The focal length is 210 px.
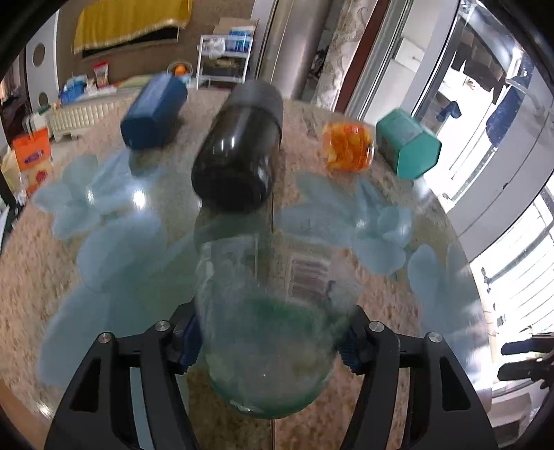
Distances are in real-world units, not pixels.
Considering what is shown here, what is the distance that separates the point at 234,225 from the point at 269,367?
0.410 ft

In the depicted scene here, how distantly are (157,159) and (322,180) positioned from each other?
0.195 metres

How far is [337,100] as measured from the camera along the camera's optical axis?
1114mm

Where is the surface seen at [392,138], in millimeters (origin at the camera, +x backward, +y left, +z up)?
(-281, -194, 149)

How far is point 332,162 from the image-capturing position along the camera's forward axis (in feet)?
0.809

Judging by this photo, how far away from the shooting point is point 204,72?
3.329ft

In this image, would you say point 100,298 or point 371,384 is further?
point 100,298

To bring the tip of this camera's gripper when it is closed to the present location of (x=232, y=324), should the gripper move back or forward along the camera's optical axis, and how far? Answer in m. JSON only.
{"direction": "back", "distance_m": 0.055}

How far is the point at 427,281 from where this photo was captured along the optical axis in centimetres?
18.6

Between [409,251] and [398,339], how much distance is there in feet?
0.595

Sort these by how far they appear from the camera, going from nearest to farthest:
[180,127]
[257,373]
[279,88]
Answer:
[257,373] → [180,127] → [279,88]

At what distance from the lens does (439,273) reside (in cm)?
19.9

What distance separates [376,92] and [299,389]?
1.529 m

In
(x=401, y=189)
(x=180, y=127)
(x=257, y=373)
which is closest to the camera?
(x=257, y=373)

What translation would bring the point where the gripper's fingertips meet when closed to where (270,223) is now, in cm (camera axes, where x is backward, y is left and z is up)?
(-5.5, 0.1, 4.1)

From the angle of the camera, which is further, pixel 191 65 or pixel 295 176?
pixel 191 65

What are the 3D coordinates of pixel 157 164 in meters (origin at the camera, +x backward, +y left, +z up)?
(-0.204, 0.128, 0.074)

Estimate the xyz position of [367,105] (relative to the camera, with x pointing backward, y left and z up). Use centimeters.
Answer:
(-112.7, -62.9, 82.5)

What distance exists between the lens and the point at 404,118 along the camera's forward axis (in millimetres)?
263

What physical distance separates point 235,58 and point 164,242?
1.393 meters

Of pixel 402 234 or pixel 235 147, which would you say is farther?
pixel 402 234

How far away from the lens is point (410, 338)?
0.066 m

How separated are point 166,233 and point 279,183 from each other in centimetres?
12.4

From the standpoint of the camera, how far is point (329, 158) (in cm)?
23.9

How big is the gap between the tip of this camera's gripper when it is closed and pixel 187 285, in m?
0.060

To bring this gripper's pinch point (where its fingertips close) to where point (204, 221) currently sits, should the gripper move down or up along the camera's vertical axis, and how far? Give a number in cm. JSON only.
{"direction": "up", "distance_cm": 4.2}

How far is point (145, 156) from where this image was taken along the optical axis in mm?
208
